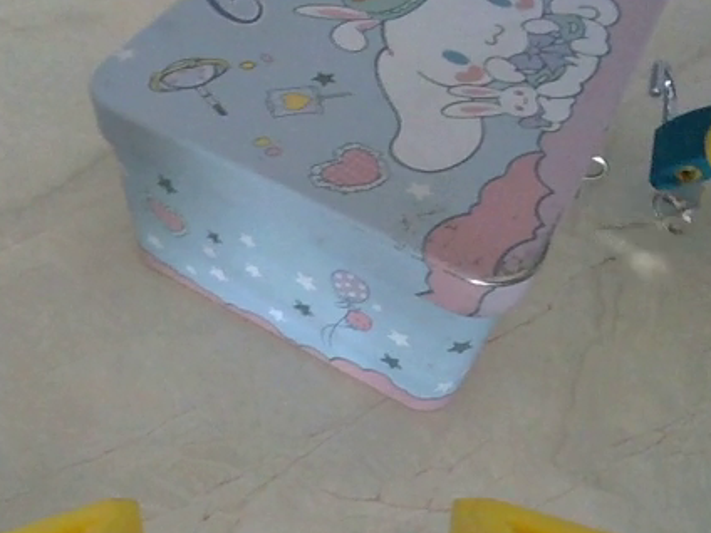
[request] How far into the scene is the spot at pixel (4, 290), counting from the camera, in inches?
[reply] Around 8.5 inches.
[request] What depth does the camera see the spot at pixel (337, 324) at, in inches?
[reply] 7.7 inches, roughly.
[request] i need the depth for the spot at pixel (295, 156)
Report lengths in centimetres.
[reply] 16.8 centimetres, roughly.
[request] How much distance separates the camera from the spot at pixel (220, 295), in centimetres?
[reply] Approximately 21.9 centimetres.
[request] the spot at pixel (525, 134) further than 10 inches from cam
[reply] No.
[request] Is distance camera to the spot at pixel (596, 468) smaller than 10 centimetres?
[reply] No.
